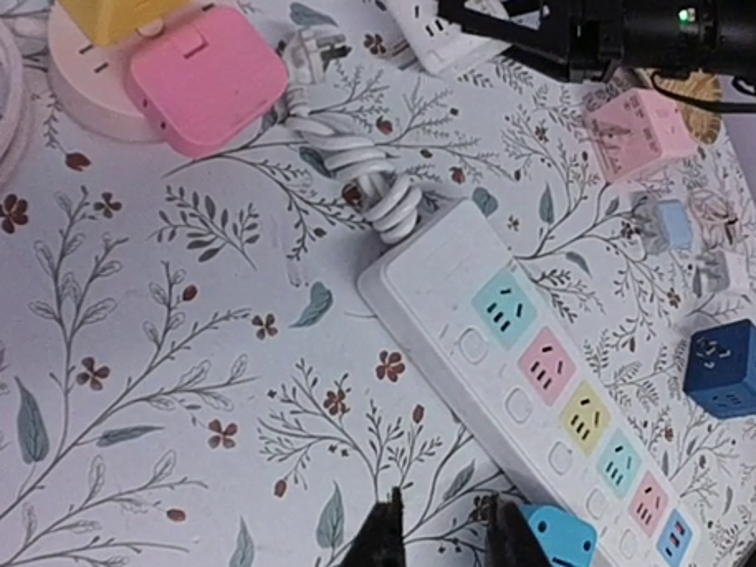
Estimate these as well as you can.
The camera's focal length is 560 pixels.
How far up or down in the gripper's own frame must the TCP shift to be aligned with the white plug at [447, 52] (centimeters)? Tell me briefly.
You'd move 4.8 centimetres up.
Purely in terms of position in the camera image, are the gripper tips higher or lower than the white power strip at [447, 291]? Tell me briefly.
The gripper tips are lower in the camera image.
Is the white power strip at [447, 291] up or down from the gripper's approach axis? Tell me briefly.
Move down.
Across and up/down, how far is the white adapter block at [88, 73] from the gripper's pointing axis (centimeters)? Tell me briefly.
It's 15.7 centimetres left and 6.4 centimetres up.
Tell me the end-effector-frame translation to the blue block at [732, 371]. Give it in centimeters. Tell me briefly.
It's 22.2 centimetres right, 17.5 centimetres down and 24.9 centimetres forward.
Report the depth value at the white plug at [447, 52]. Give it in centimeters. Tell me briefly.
32.6 centimetres from the camera.
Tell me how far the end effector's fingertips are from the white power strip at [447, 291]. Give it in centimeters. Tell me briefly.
About 18.8 centimetres from the white power strip at [447, 291].
